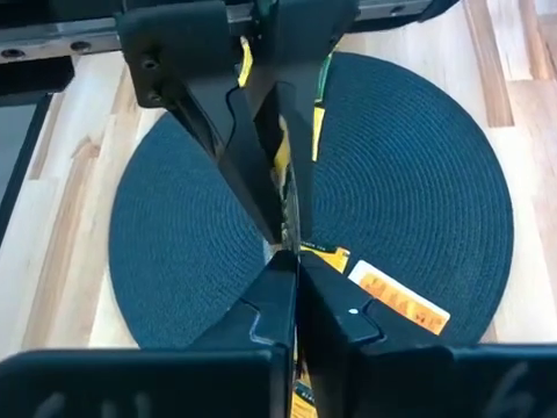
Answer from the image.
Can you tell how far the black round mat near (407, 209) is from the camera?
~34.4 centimetres
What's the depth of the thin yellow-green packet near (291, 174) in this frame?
~12.1 centimetres
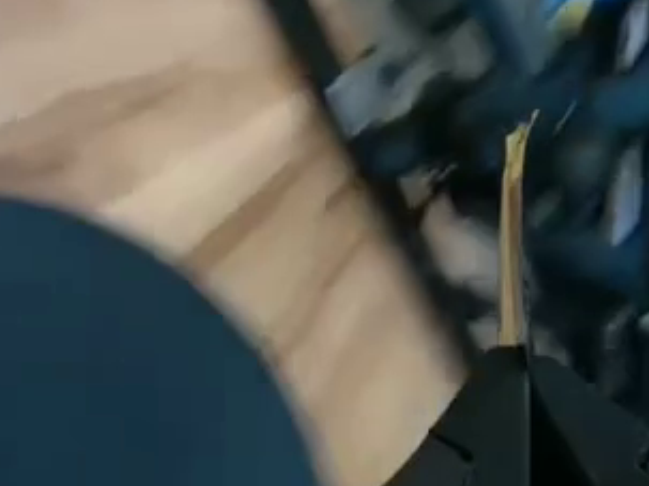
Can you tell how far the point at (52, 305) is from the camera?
~34.1 centimetres
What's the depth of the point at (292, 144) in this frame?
~58.4 centimetres
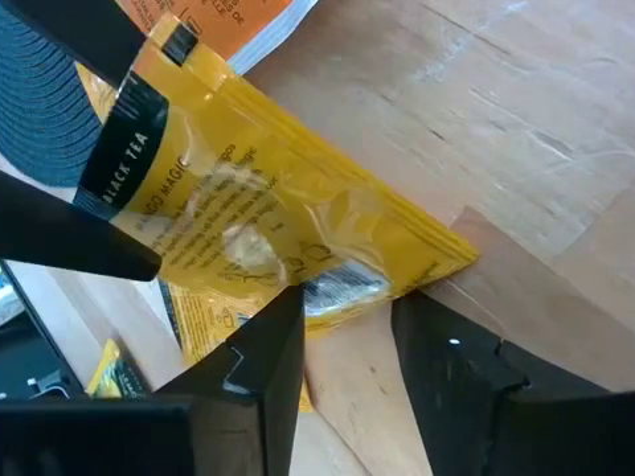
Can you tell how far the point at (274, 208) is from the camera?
~8.8 centimetres
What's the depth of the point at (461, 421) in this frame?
~7.2 centimetres
